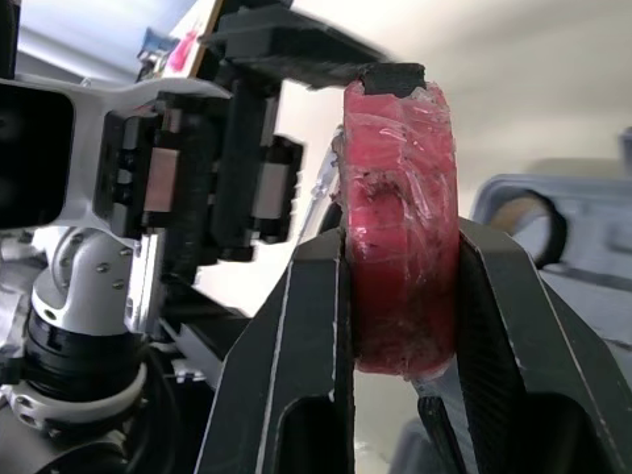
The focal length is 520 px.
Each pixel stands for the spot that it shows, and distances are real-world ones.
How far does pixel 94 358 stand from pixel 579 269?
0.231m

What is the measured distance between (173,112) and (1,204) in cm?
6.0

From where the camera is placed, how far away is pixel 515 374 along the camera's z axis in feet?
0.198

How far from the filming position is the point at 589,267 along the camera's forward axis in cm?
20.0

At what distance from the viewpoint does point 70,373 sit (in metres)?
0.264

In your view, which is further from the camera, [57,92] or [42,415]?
[42,415]

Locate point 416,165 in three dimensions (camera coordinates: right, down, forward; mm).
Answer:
(16, -11, 81)

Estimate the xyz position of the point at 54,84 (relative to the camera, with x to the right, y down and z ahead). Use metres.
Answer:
(-0.079, -0.046, 0.157)

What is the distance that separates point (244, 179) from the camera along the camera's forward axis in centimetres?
15.8

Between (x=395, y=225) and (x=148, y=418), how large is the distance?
26.6 centimetres

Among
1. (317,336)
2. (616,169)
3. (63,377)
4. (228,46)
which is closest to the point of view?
(317,336)

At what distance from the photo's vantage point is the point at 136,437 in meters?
0.294

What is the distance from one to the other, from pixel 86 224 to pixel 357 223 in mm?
129

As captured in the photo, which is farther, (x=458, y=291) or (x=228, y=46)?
(x=228, y=46)

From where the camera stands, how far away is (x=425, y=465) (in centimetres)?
23.6

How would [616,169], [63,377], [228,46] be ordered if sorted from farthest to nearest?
1. [63,377]
2. [616,169]
3. [228,46]

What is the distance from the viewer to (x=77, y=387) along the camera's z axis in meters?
0.268

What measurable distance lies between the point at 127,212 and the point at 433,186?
9.7 centimetres

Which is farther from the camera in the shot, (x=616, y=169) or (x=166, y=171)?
(x=616, y=169)

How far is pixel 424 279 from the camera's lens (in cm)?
7.8

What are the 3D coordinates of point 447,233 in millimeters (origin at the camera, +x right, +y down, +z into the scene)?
(20, -1, 78)

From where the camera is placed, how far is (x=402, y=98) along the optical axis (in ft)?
0.289

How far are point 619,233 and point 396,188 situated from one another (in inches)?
6.08
